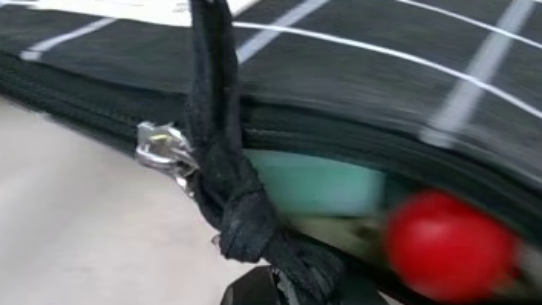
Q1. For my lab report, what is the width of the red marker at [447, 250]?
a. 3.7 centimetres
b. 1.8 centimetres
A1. b.

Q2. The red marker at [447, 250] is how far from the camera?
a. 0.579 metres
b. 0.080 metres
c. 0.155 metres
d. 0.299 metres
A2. b.

